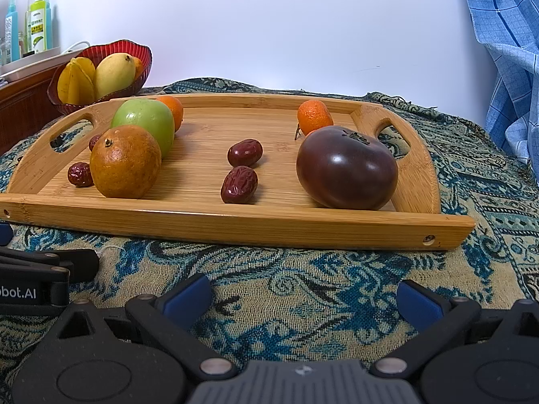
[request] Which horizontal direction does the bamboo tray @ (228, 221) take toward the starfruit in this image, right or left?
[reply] left
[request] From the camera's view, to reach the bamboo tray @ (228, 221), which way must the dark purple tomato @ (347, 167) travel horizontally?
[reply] left
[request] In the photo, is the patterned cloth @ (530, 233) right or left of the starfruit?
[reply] right
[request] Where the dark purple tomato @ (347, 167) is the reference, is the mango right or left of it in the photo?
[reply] left
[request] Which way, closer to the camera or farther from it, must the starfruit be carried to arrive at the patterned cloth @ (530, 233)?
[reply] closer
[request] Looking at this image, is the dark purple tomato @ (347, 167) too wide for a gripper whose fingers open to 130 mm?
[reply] no
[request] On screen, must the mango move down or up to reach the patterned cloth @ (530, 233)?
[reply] down
